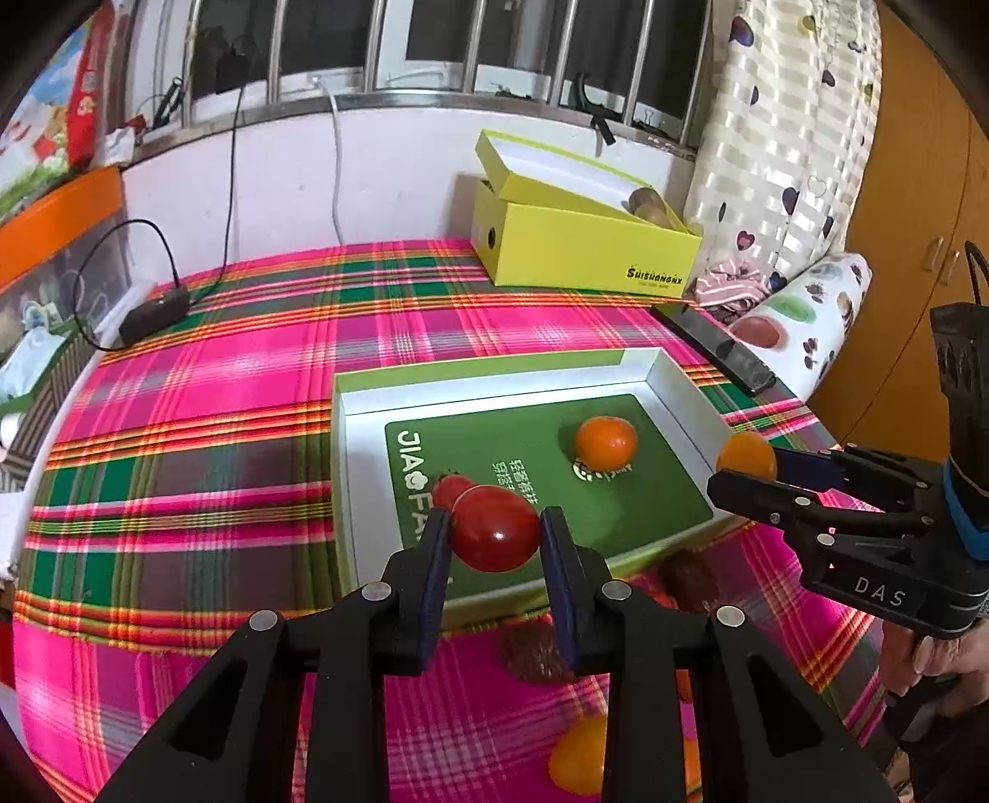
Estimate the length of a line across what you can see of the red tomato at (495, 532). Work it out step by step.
True size ≈ 2.7 cm
Opposite edges: (495, 485), (495, 571)
Size in the image = 571 - 485 = 86 px
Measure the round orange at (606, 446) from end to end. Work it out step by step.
True size ≈ 3.2 cm
Opposite edges: (606, 416), (606, 471)
Size in the image = 471 - 416 = 55 px
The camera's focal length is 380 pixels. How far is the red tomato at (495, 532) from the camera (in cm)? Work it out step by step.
Depth = focal length * true size / size in the image = 380 * 2.7 / 86 = 11.9 cm
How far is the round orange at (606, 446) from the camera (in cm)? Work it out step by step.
Depth = focal length * true size / size in the image = 380 * 3.2 / 55 = 22.1 cm
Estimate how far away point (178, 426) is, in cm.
20.9
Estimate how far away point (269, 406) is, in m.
0.24
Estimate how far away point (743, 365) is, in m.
0.35
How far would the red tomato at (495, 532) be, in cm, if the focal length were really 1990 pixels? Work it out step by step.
Depth = focal length * true size / size in the image = 1990 * 2.7 / 86 = 62.5 cm
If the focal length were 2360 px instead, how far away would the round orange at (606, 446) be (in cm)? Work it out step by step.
Depth = focal length * true size / size in the image = 2360 * 3.2 / 55 = 137.3 cm
